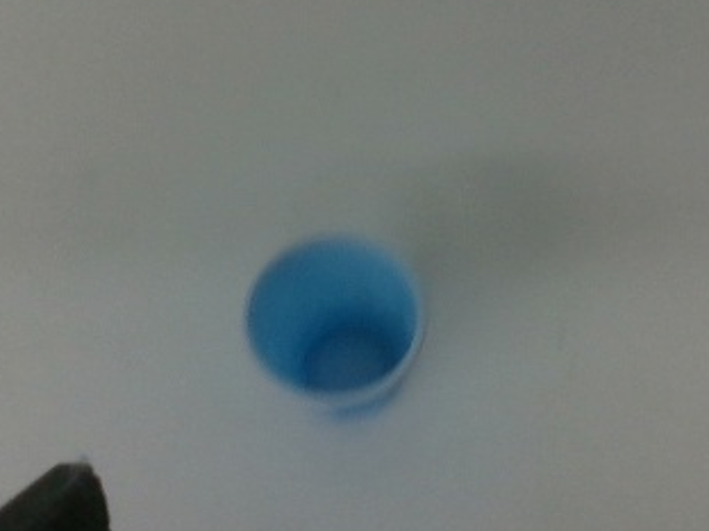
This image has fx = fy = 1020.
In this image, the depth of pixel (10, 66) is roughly 55.1 cm.
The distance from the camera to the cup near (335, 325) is 46.9 cm.
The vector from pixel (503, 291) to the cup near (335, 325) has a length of 8.0 cm.
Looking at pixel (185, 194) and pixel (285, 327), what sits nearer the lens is pixel (285, 327).
